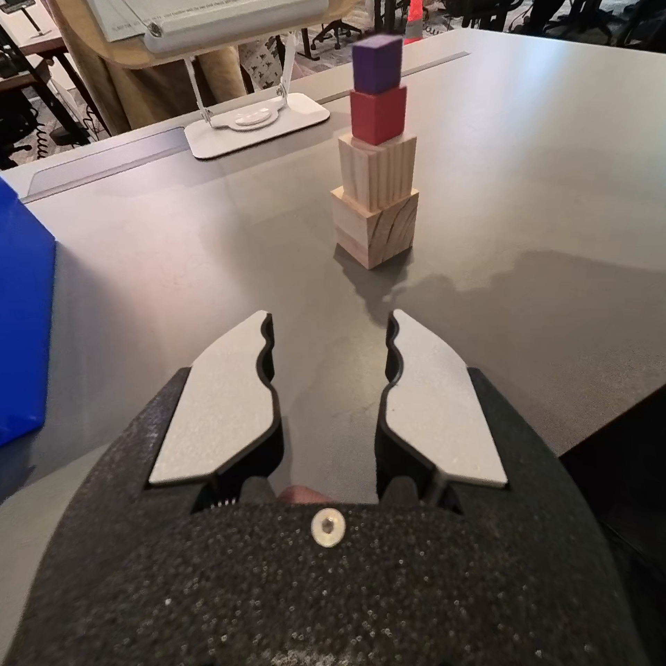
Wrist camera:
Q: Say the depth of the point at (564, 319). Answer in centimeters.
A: ~19.2 centimeters
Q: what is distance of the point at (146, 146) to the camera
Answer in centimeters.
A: ~47.6 centimeters
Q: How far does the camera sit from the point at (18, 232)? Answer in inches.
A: ~10.5 inches
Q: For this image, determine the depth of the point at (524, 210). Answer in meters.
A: ~0.263 meters
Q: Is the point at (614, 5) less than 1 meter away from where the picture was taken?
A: no
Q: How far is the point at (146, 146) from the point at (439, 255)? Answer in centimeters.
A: ~53.4 centimeters
